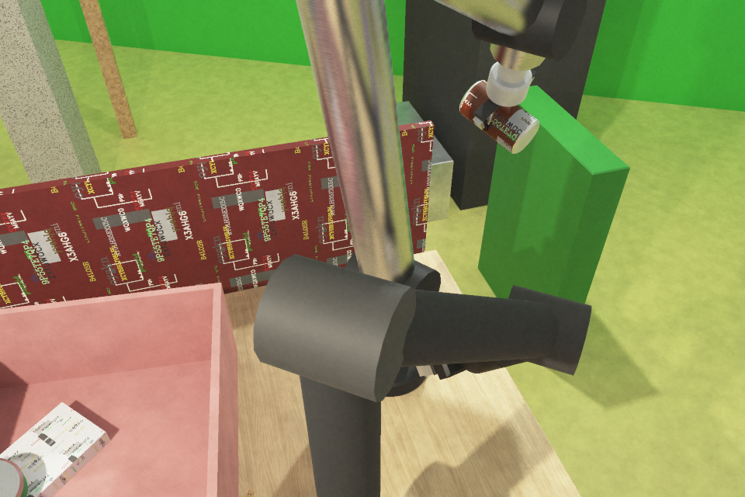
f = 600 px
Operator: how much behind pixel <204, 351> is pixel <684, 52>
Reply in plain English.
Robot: 246.1 cm, approximately.
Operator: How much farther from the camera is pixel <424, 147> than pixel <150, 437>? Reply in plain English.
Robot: By about 26.0 cm.
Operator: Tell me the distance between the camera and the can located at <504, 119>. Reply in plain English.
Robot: Maybe 95.5 cm.
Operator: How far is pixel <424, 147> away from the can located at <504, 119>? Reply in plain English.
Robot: I get 24.8 cm.
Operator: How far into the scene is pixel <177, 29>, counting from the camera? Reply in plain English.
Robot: 415.5 cm from the camera.
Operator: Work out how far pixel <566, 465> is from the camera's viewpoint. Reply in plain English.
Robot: About 189.5 cm.
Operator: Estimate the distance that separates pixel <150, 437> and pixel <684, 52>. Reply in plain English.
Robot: I get 363.2 cm.
